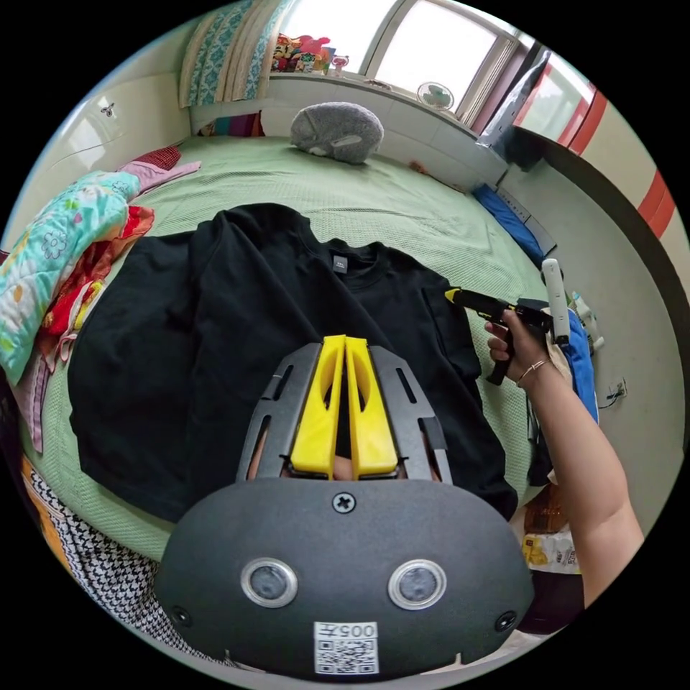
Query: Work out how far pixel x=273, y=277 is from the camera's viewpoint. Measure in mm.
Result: 277 millimetres
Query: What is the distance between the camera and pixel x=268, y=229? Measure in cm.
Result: 30.8 centimetres
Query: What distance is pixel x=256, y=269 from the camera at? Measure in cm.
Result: 27.3 centimetres
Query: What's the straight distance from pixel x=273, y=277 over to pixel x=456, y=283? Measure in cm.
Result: 45.3 centimetres
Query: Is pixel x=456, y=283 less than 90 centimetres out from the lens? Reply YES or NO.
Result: YES
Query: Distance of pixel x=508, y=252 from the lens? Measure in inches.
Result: 30.8 inches
